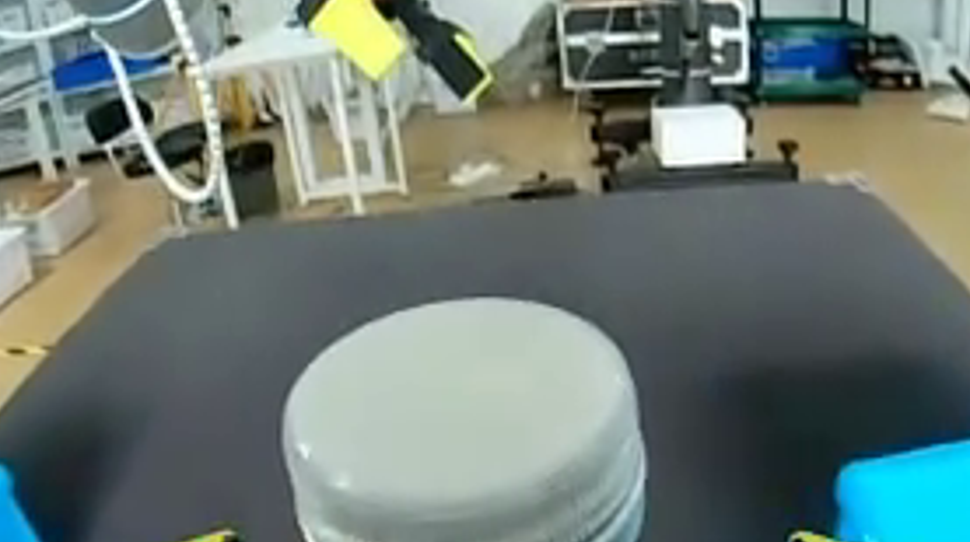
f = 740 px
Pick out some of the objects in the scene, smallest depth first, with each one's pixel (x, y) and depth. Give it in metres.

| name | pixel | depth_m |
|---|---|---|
| white plastic bin | [54, 229] | 2.603 |
| black trash can | [250, 166] | 2.625 |

